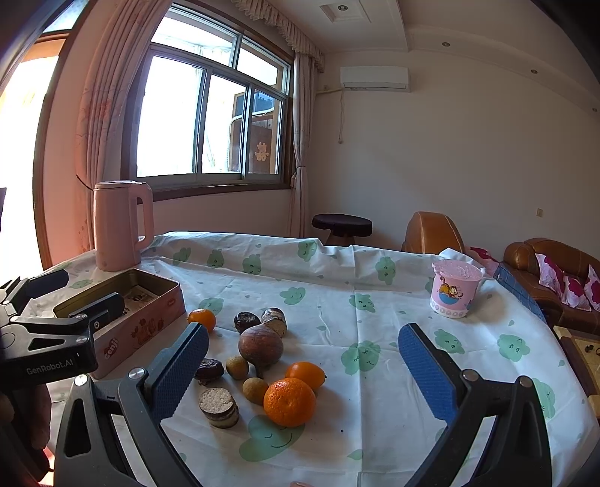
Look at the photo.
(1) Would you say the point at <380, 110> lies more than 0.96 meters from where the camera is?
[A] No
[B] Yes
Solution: B
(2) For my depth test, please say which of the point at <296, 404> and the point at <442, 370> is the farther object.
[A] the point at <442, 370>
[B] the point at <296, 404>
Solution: B
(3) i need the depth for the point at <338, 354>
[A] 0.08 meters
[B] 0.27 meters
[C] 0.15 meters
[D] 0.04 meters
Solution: B
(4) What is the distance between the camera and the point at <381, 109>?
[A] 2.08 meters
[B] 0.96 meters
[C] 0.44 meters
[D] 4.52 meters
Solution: A
